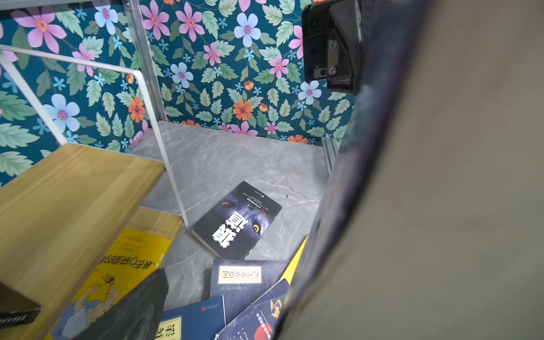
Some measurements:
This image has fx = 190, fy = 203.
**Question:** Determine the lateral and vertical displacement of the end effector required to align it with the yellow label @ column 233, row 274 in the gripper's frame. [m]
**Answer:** It's 0.062 meters left and 0.276 meters down.

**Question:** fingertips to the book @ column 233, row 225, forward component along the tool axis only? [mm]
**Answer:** The book @ column 233, row 225 is 320 millimeters ahead.

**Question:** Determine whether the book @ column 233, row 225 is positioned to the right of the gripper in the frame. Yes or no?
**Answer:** no

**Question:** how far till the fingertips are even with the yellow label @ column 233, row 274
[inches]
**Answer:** 8.0 inches along the approach axis.

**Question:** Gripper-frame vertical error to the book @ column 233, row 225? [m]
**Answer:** Shift 0.255 meters down.

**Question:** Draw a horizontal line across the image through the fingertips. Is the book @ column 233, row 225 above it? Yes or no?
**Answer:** Yes.

